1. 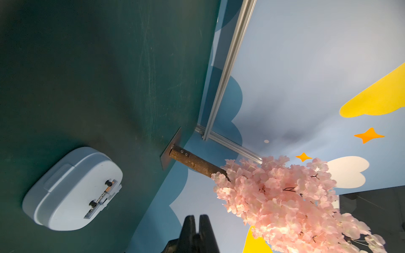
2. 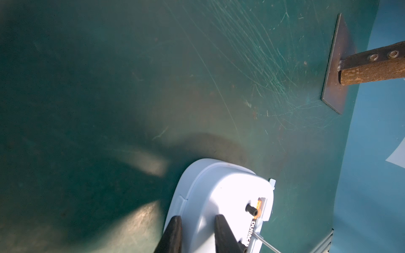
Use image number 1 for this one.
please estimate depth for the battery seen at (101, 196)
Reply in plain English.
About 20.2 centimetres.
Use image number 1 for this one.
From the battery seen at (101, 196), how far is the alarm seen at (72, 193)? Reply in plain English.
The distance is about 5.6 centimetres.
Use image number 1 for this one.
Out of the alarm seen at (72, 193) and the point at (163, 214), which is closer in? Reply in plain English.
the alarm seen at (72, 193)
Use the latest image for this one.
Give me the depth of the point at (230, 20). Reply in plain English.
It's 12.3 centimetres away.
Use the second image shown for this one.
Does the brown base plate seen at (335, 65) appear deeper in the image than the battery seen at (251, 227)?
yes
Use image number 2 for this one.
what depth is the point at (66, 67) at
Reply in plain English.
That's 7.2 centimetres.
